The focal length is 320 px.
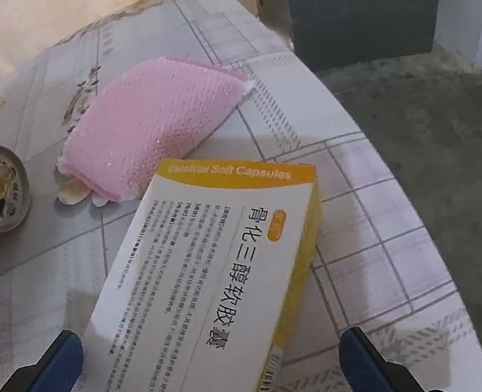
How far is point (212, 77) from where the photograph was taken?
0.569 ft

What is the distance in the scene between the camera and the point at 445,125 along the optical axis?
2.424 feet

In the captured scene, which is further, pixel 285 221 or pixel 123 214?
pixel 123 214

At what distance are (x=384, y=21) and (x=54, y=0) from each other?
3.075 ft

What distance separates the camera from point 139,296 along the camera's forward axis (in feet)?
0.34

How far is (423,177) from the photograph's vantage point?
666mm

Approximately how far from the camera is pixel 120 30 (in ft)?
1.01

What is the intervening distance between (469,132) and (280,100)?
821 mm

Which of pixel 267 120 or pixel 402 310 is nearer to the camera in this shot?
pixel 402 310

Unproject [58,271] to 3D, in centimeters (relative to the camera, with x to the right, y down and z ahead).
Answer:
(-10.6, 4.1, 15.8)

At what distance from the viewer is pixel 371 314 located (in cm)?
11.6

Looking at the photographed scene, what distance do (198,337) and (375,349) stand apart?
57 millimetres

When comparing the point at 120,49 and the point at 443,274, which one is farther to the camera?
the point at 120,49

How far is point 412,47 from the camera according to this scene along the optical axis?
2.927 ft

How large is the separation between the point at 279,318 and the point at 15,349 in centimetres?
15.8

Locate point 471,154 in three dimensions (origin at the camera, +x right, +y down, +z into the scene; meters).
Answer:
(0.611, -0.138, 0.678)

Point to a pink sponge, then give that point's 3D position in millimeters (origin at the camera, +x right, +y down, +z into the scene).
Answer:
(151, 129), at (-45, -35, 155)

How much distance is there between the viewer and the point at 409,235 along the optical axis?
0.13m
